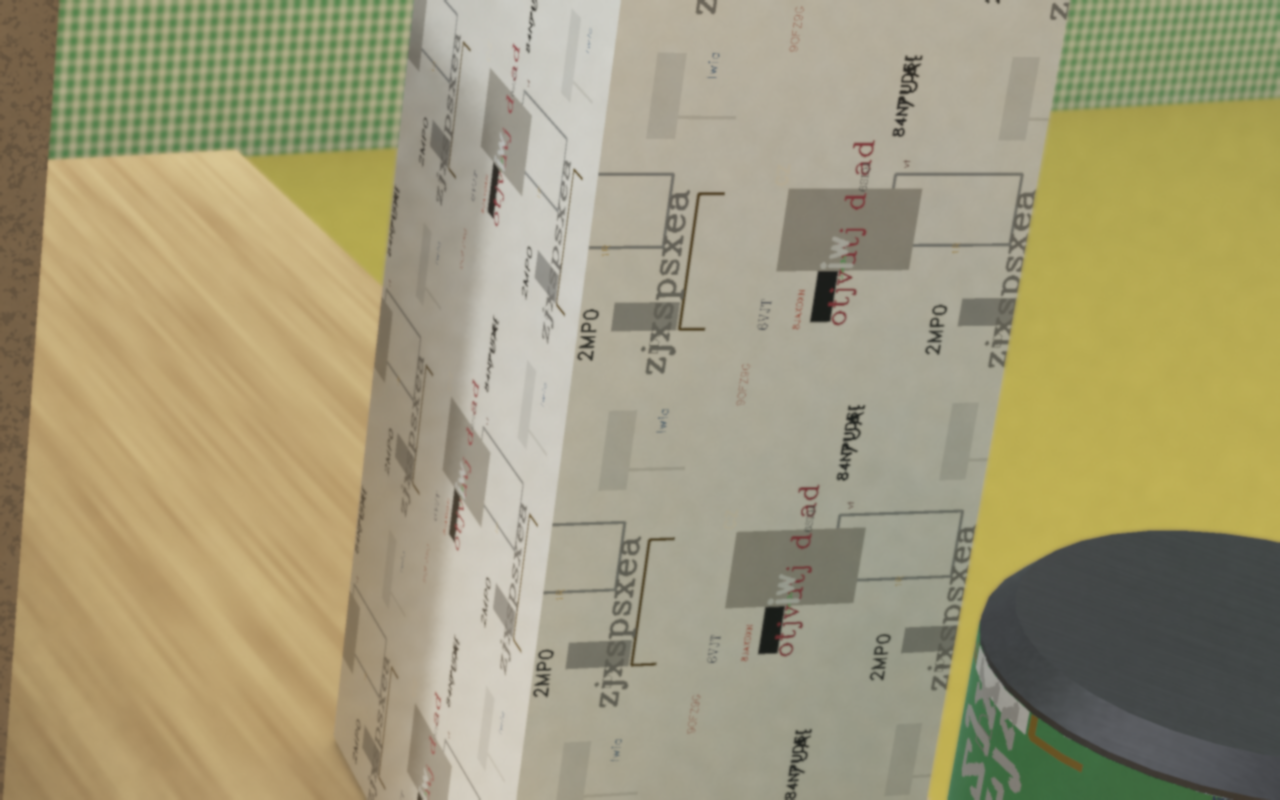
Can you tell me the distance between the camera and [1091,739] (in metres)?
0.483

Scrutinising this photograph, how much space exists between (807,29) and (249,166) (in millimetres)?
409

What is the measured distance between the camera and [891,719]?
1.971 ft

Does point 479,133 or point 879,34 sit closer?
point 879,34

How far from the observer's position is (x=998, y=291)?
0.574m

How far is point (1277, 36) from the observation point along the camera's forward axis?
3.850 m

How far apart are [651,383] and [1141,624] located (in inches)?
3.55

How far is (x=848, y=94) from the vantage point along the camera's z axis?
1.811 ft

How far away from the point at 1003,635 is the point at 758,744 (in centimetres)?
9.9

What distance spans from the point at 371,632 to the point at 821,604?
100 mm

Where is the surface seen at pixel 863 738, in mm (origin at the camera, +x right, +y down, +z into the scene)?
(35, 53, 600)

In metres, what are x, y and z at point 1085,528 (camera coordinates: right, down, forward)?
(0.330, 0.095, 2.850)

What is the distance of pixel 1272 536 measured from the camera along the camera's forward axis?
2.880 m

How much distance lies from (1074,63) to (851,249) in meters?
3.217

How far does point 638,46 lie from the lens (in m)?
0.538

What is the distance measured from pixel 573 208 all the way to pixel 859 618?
3.29 inches

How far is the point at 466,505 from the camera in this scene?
0.603 meters

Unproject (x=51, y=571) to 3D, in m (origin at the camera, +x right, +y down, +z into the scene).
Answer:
(-0.111, 0.032, 0.724)

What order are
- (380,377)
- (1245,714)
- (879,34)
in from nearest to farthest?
(1245,714) → (879,34) → (380,377)

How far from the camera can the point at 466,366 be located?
602 millimetres

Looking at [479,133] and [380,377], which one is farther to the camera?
[380,377]

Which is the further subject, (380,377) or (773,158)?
(380,377)

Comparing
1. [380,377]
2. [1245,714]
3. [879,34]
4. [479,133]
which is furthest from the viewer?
[380,377]
